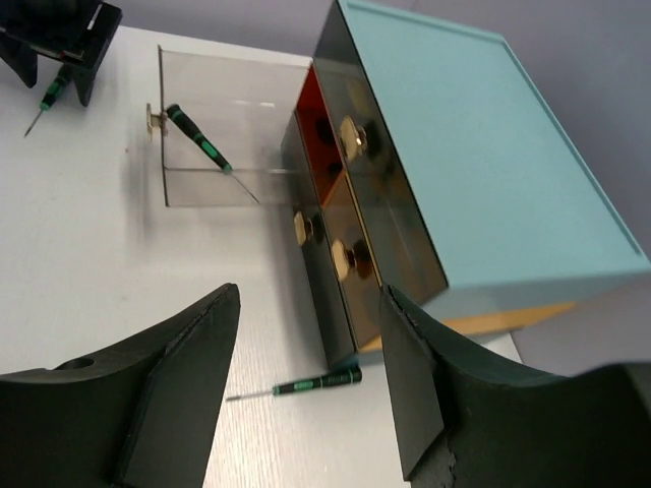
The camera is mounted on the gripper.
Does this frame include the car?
no
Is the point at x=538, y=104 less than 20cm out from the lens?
no
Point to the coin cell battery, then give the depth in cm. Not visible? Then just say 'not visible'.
not visible
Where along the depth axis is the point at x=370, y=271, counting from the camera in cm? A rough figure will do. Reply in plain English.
35cm or so.
